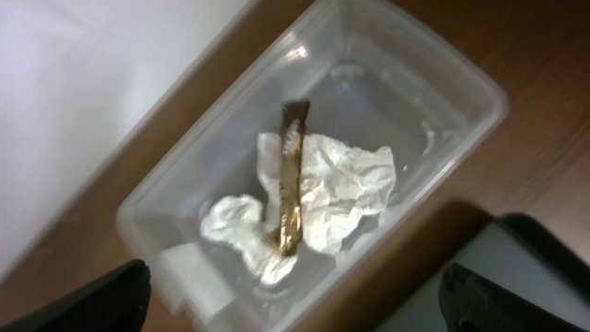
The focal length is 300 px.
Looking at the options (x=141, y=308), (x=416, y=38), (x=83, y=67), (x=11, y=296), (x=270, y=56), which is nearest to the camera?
(x=141, y=308)

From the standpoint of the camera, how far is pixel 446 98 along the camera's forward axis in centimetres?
33.8

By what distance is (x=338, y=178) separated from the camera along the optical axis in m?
0.341

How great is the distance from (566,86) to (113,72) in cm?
50.1

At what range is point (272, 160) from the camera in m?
0.339

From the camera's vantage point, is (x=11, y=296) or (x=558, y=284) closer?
(x=558, y=284)

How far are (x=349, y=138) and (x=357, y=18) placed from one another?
13.0 centimetres

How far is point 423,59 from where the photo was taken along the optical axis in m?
0.272

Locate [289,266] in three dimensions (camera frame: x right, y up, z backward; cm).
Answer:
(-0.6, -10.8, -32.7)

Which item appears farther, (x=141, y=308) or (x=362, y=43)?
(x=362, y=43)

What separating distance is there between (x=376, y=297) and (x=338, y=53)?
0.285m

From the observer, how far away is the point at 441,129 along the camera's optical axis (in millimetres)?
340

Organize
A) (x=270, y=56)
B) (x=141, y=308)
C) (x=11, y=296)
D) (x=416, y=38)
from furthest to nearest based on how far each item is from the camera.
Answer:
(x=11, y=296), (x=270, y=56), (x=416, y=38), (x=141, y=308)

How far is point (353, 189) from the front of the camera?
13.12 inches

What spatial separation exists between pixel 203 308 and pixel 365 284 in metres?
0.172

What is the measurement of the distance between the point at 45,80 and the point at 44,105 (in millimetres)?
29

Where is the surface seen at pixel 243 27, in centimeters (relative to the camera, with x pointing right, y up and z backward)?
(-7.2, 19.4, -42.4)

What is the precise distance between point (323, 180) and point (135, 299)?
0.268 metres

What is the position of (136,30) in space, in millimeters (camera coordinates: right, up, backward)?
(-174, 150, -330)

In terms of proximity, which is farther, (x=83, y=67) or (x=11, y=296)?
(x=11, y=296)

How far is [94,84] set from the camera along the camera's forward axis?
0.339 metres

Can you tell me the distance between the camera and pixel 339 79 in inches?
14.72

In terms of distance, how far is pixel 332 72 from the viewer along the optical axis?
0.376 metres
